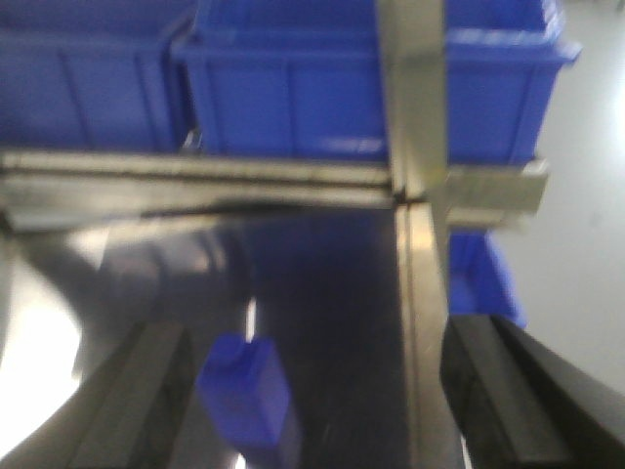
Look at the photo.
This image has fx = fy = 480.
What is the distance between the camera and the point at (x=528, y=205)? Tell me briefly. The range from the camera to the point at (x=528, y=205) is 62.2 centimetres.
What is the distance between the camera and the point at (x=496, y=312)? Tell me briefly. The range from the camera to the point at (x=496, y=312) is 105.3 centimetres.
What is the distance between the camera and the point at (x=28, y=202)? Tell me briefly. The range from the camera to the point at (x=28, y=202) is 65.0 centimetres.
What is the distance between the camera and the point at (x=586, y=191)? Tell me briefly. The range from the camera to the point at (x=586, y=191) is 179.2 centimetres.
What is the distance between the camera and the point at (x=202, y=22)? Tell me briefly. The range from the camera to the point at (x=202, y=22) is 58.5 centimetres.
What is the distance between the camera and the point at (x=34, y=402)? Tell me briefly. The range from the camera to the point at (x=34, y=402) is 41.8 centimetres.
